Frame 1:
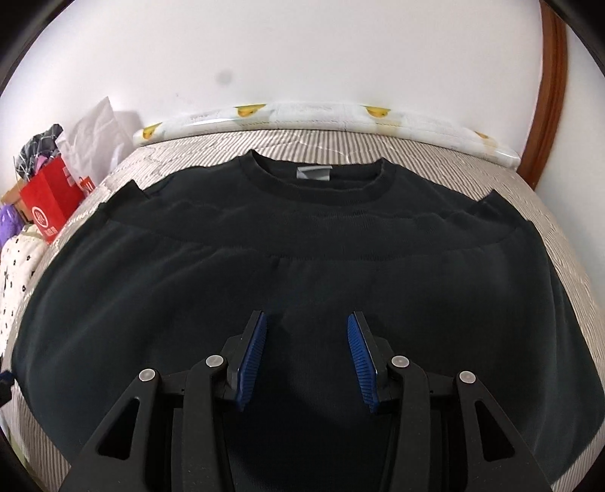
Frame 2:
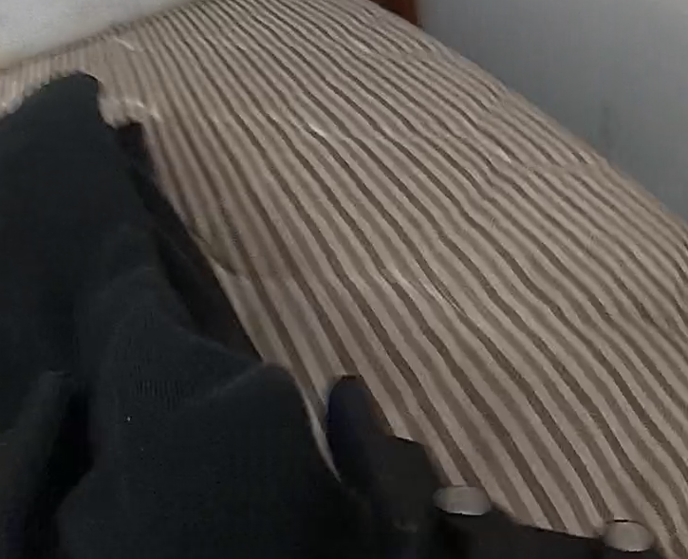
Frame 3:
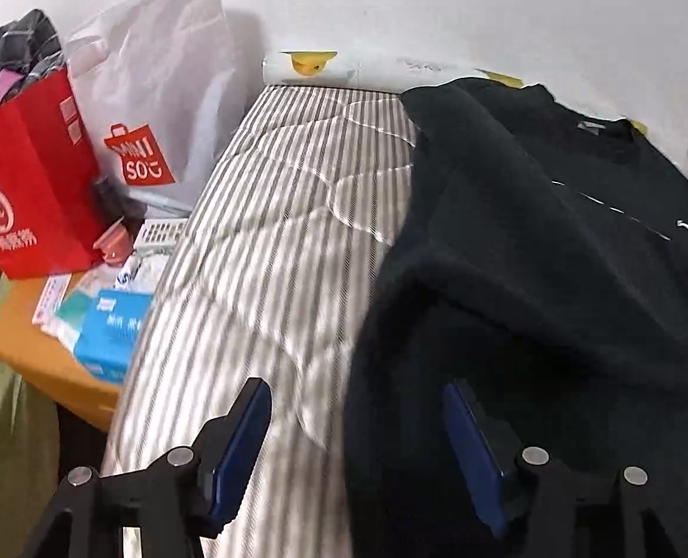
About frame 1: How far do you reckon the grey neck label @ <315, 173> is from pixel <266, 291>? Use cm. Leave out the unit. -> 16.0
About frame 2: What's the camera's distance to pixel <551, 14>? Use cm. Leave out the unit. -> 41.4
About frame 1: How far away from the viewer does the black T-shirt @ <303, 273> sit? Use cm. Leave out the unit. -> 15.3
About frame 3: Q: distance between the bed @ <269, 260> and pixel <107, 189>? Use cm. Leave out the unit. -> 34.3
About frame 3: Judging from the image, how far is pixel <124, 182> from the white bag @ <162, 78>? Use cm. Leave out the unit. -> 16.2
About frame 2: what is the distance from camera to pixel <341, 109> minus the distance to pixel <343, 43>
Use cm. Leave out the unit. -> -6.5
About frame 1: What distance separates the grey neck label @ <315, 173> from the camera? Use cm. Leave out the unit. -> 24.9
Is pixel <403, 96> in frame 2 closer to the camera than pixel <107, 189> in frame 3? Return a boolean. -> True
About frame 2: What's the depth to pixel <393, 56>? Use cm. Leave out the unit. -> 38.3
